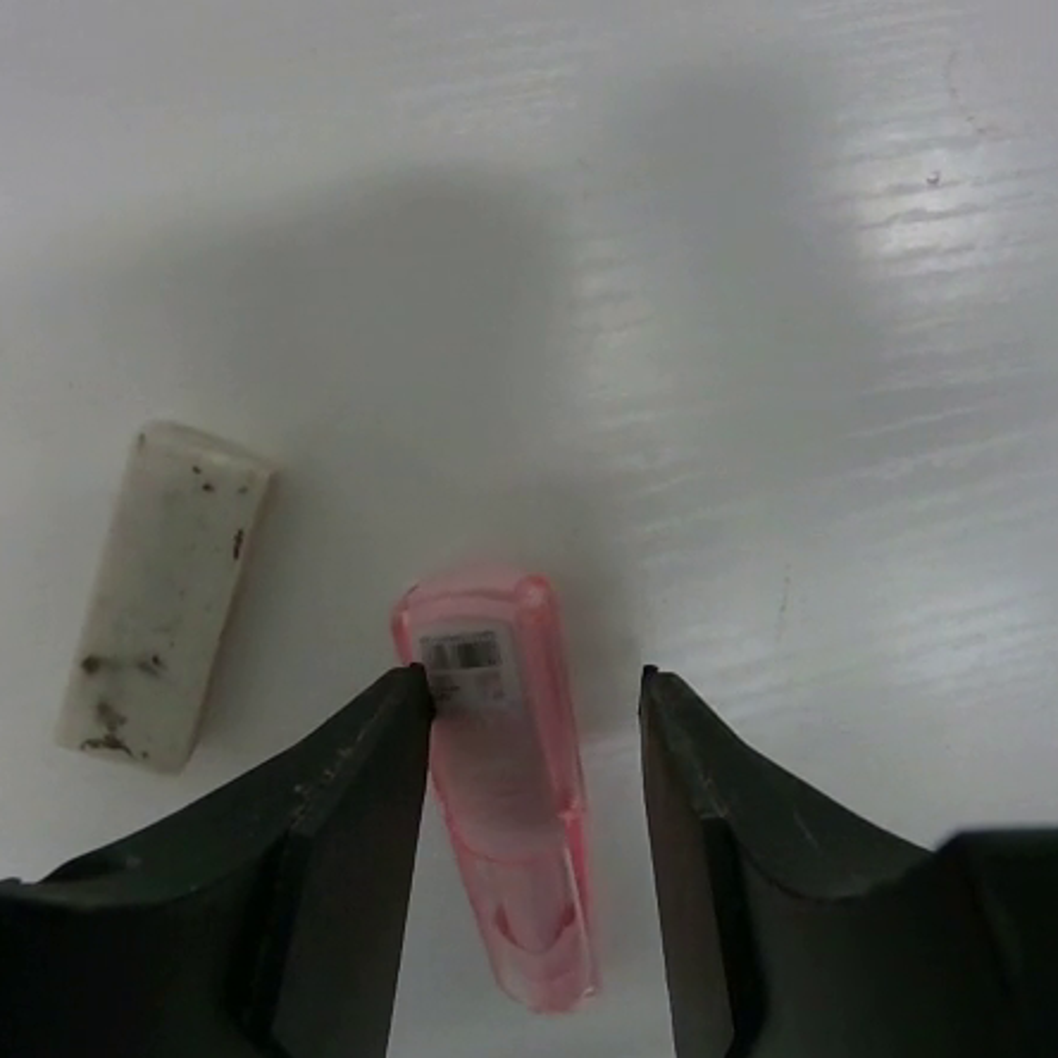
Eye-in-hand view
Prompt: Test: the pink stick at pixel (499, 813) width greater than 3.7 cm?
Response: no

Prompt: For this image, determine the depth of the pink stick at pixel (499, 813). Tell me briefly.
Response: About 15 cm from the camera.

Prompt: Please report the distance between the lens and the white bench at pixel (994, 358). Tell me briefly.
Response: Looks like 15 cm.

